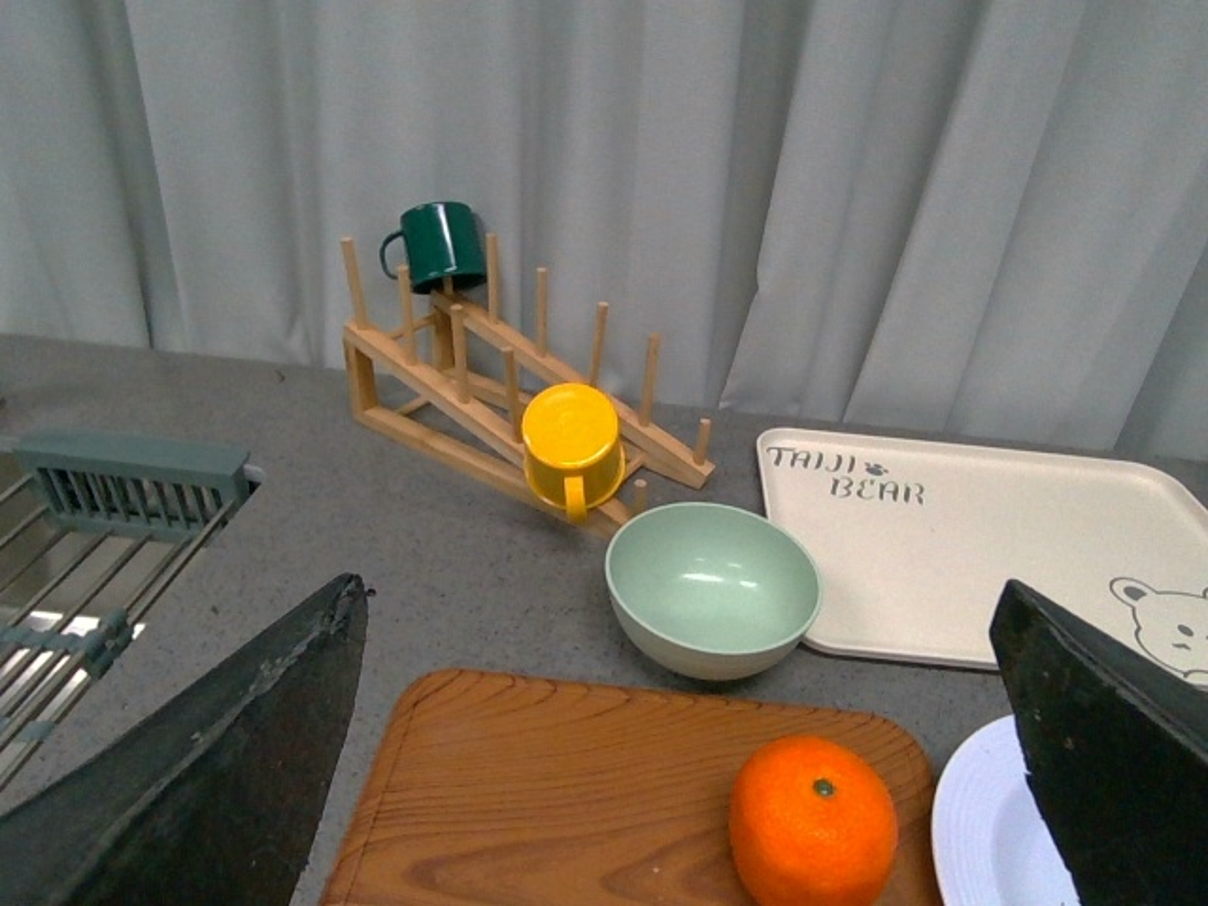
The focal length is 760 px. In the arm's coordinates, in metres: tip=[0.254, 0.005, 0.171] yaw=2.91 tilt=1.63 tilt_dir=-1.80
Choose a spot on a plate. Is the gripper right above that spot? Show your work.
Plate: pixel (974, 846)
Going straight down, the gripper lands: below the picture
Gap right in the picture ≈ 0.179 m
Gap up in the picture ≈ 0.159 m
Picture right, in the arm's axes = (cos(yaw), sin(yaw)) = (cos(2.91), sin(2.91)) = (-0.973, 0.230)
Picture up, in the arm's axes = (-sin(yaw), cos(yaw)) = (-0.230, -0.973)
Move = gap right · picture right + gap up · picture up = 0.179 · (-0.973, 0.230) + 0.159 · (-0.230, -0.973) = (-0.211, -0.114) m
Goal = tip + move = (0.254, 0.005) + (-0.211, -0.114) = (0.043, -0.109) m
Length of the move = √((-0.211)² + (-0.114)²) = 0.240 m
Lined up (within 0.02 m)? 0.240 ≥ 0.02, so no
